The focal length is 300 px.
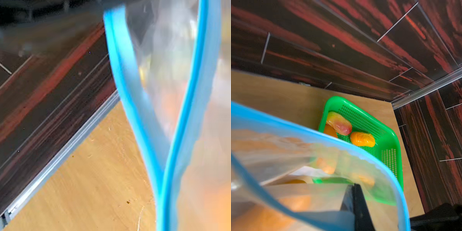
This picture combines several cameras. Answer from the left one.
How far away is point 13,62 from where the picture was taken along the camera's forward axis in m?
0.629

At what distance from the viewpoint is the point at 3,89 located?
64.0 cm

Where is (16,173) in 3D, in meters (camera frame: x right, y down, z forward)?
(-0.215, 0.124, 0.722)

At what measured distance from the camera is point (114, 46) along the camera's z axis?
15.6cm

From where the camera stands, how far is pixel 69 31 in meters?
0.155

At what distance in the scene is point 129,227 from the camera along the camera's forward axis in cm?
45.6

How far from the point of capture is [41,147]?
72.1 centimetres

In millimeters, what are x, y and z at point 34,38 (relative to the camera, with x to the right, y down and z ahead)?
(-35, -33, 149)

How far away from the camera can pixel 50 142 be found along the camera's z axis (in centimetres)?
72.6

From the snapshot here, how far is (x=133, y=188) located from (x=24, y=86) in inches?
12.30

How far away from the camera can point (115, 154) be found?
1.849 ft

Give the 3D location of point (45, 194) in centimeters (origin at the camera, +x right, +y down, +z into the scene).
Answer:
(-13.1, 14.7, 61.9)

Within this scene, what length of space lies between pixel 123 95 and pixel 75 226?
1.374 feet

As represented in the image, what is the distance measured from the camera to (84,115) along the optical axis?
73.7 centimetres
